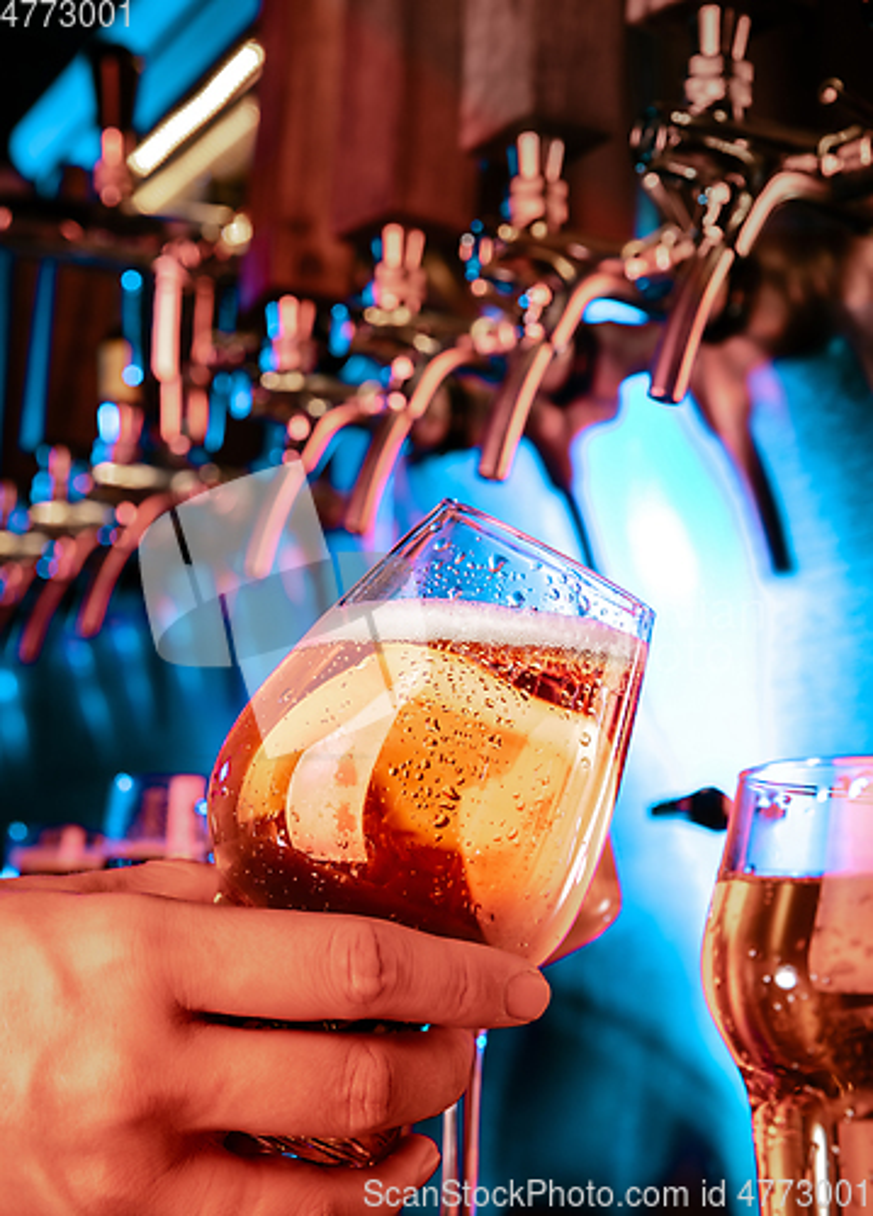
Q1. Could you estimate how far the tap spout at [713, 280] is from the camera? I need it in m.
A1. 0.597 meters.

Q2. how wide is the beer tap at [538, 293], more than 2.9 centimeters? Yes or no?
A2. Yes.

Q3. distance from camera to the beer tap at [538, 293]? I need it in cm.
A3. 69.2 centimeters.

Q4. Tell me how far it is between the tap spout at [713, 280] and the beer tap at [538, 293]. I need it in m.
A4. 0.107 meters.

